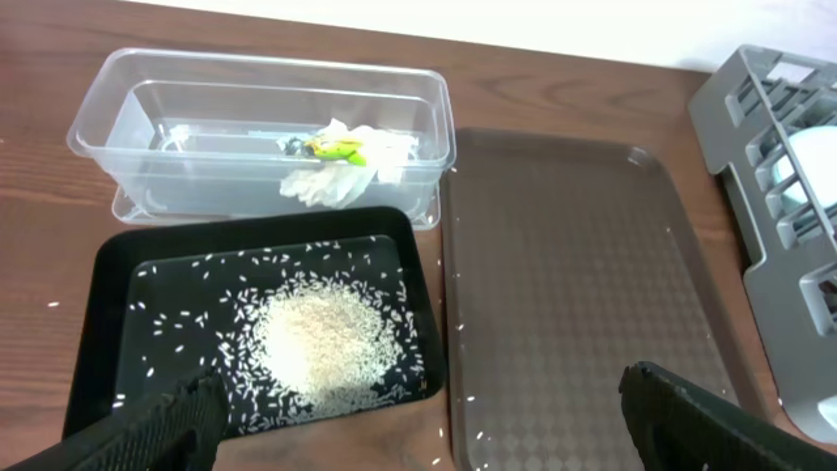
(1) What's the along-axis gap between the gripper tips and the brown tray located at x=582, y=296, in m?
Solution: 0.30 m
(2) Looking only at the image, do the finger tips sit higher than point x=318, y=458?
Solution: yes
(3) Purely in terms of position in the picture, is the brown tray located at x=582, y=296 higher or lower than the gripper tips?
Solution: higher
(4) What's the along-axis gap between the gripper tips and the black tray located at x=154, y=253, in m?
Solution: 0.27 m
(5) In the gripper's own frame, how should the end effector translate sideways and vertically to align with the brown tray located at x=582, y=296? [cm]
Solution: 17 cm to the right, 18 cm down
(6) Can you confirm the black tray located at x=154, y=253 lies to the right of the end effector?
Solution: no
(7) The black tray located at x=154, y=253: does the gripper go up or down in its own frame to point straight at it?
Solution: down
